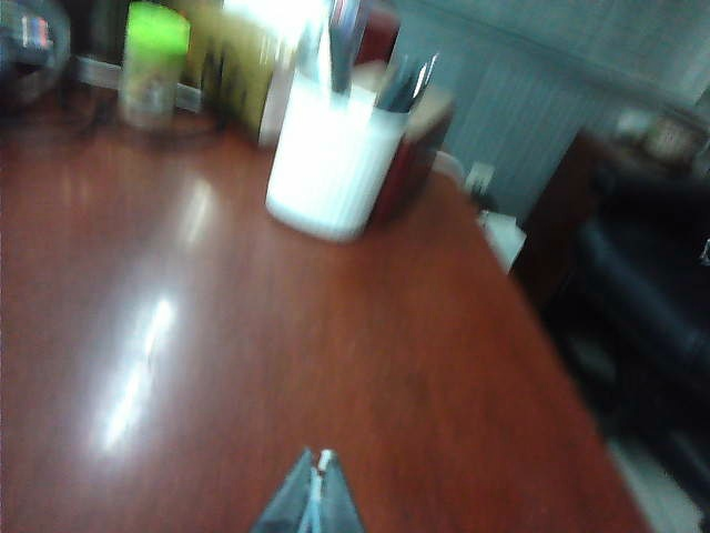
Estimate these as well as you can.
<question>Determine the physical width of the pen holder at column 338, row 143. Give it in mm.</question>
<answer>approx. 84 millimetres</answer>
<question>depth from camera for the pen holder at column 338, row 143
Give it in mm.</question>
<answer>approx. 358 millimetres</answer>
